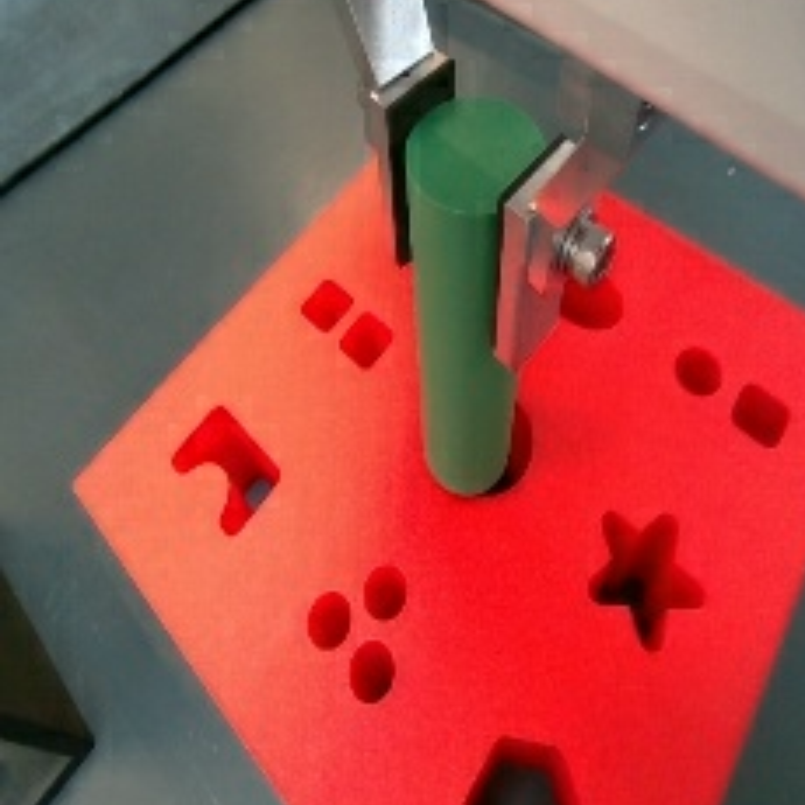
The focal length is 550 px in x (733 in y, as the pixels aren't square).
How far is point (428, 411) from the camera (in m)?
0.173
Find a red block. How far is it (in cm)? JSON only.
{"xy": [614, 621], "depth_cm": 17.8}
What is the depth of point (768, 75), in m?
0.063
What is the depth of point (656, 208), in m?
0.323
